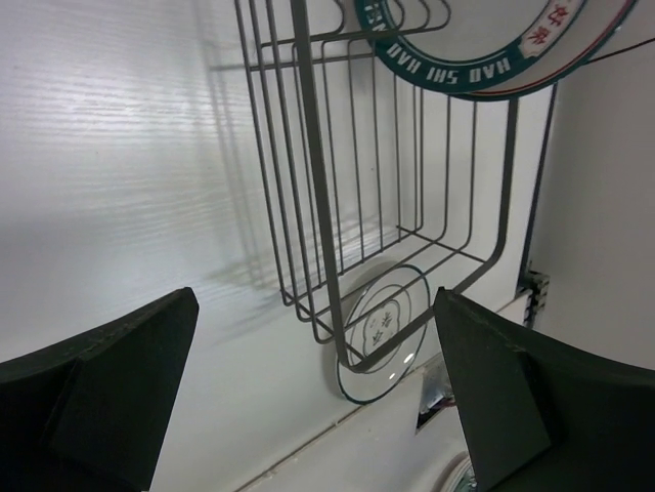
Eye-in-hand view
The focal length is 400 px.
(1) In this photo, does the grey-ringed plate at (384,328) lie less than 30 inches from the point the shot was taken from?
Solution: yep
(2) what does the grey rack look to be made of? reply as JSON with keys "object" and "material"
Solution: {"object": "rack", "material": "metal wire"}
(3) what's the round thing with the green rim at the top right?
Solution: a plate
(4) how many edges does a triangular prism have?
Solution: nine
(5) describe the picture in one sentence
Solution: Between two dark gripper fingers, a grey wire rack stands on a pale surface with round patterned plates around it.
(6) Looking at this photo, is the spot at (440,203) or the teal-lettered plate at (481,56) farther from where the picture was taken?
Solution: the spot at (440,203)
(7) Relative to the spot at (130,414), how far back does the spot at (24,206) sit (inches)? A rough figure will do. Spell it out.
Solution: five inches
